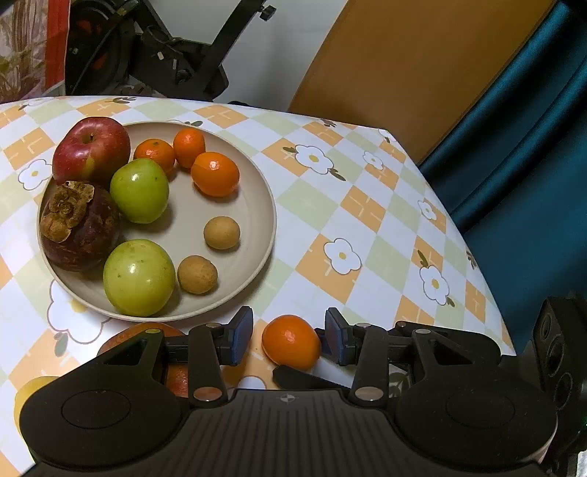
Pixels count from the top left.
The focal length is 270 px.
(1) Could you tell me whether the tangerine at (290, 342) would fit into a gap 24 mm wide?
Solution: No
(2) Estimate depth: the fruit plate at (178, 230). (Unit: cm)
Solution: About 18.9 cm.
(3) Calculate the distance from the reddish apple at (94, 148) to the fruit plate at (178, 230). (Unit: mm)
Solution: About 87 mm apart.
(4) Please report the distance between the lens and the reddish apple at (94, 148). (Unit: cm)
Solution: Its depth is about 13.4 cm.
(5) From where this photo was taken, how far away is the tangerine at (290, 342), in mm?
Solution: The camera is 147 mm from the tangerine at (290, 342).
